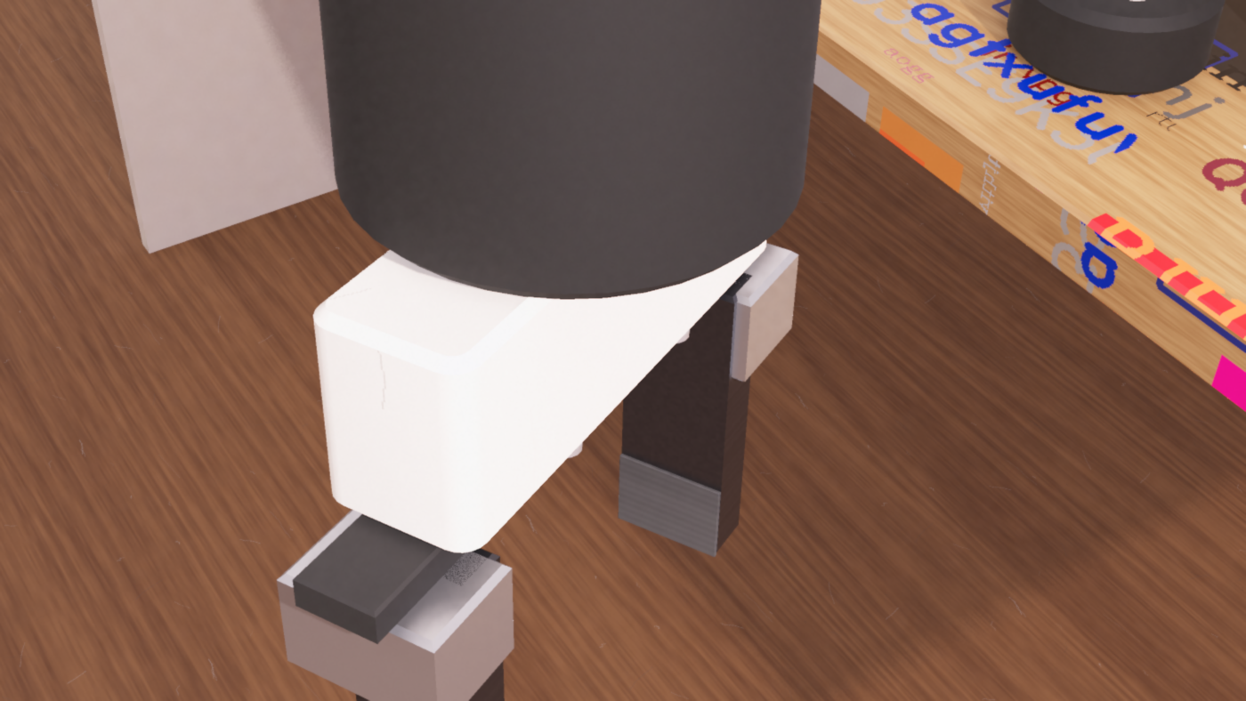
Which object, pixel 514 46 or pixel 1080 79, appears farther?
pixel 1080 79

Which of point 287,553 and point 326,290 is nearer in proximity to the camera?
point 287,553

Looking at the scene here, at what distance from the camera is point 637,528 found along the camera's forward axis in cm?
164.9

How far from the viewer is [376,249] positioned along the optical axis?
77.21 inches

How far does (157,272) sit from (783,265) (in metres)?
1.703

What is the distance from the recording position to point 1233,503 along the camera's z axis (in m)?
1.689

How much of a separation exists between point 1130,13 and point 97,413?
4.342 ft

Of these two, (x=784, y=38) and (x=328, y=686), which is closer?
(x=784, y=38)

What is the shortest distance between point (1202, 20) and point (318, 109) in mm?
1423

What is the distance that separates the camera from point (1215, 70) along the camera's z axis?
0.701 m

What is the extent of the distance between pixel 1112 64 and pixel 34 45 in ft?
6.189

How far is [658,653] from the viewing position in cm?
153.7

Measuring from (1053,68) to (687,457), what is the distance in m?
0.414

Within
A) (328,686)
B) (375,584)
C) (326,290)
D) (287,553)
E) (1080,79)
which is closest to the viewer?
(375,584)

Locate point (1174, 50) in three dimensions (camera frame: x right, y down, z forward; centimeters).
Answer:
(21.4, -11.6, 67.0)

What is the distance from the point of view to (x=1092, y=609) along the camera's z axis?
1.584 m

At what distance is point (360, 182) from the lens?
233 millimetres

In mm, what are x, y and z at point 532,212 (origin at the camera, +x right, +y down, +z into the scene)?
(-11, -18, 219)

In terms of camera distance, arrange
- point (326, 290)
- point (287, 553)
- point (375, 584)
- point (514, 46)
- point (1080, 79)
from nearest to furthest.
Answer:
1. point (514, 46)
2. point (375, 584)
3. point (1080, 79)
4. point (287, 553)
5. point (326, 290)

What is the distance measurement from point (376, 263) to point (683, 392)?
9.6 cm

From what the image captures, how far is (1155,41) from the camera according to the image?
26.19 inches

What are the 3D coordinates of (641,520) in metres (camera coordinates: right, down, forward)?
(0.004, 0.034, 0.342)

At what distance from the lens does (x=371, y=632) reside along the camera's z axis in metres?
0.233
